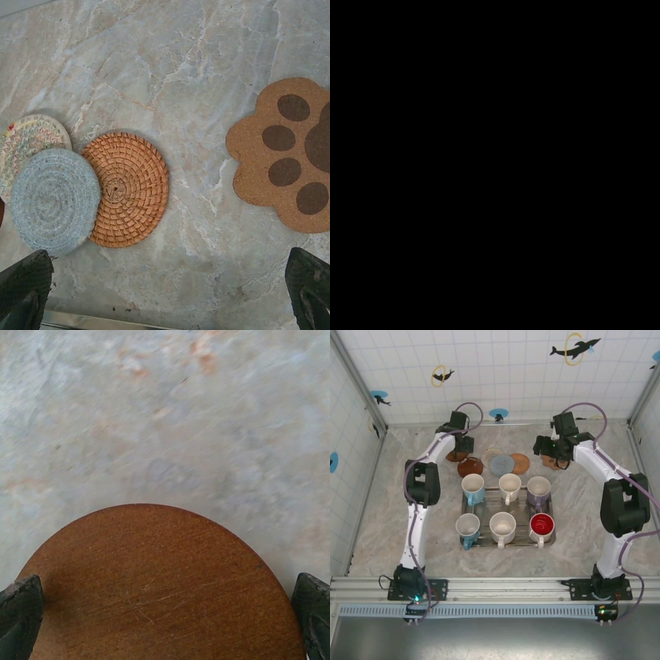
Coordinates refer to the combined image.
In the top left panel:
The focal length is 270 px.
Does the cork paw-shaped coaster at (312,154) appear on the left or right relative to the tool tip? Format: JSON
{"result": "right"}

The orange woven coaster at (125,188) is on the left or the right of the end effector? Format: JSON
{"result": "left"}

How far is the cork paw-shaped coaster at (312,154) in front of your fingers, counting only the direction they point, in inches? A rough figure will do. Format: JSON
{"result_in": 4}

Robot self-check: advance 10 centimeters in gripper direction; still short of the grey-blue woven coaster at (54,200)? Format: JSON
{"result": true}

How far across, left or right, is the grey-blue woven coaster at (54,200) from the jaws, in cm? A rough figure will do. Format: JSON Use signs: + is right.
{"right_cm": -11}

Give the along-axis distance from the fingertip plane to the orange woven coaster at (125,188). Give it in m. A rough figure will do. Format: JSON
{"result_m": 0.14}

